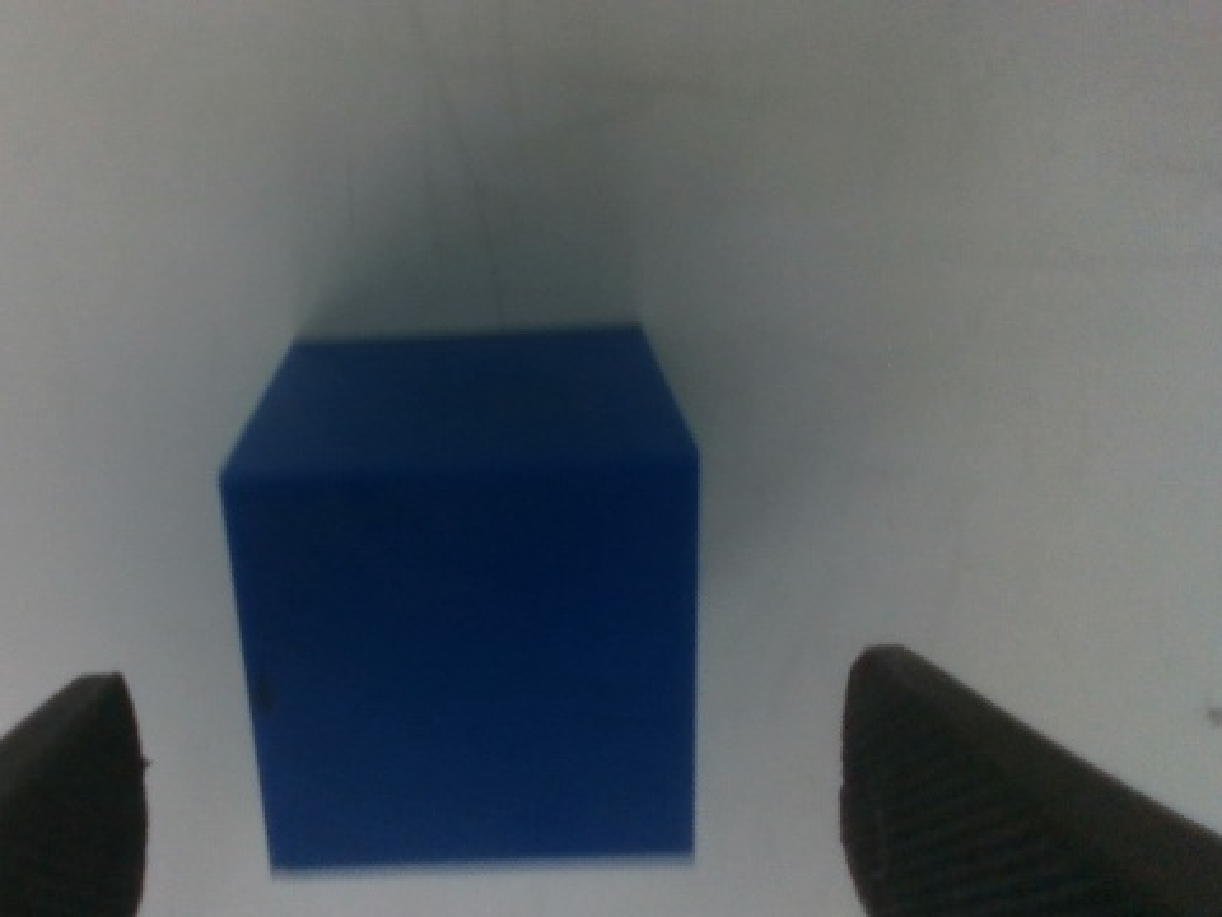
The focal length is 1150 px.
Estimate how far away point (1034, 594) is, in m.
0.179
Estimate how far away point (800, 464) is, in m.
0.172
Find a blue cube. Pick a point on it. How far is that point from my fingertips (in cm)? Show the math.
Where the fingertips would meet: at (503, 759), depth: about 11.9 cm
Blue cube: at (462, 469), depth: about 12.2 cm
Forward = object depth - fingertip depth = 12.2 - 11.9 = 0.3 cm
Right of the fingertips: about -0.4 cm
Down from the fingertips: about -3.0 cm
Total distance = sqrt(forward^2 + right^2 + down^2) = sqrt(0.3^2 + (-0.4)^2 + (-3.0)^2) = 3.0 cm
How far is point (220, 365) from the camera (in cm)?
17.0
